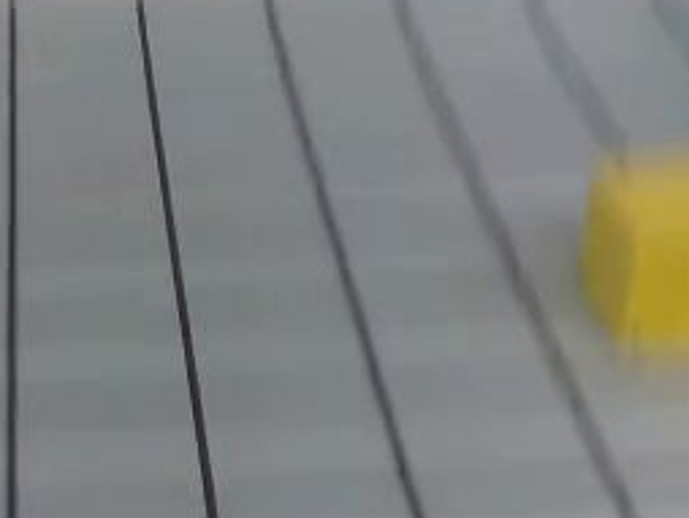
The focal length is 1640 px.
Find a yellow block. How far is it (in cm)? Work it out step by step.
Position in the image: (671, 237)
Edges: (674, 153), (674, 362)
Size in the image = 362 - 153 = 209 px
True size: about 6.1 cm
Distance = focal length * true size / size in the image = 1640 * 6.1 / 209 = 47.9 cm
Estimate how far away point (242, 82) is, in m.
0.633
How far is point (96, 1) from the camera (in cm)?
70.1
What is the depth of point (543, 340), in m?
0.487
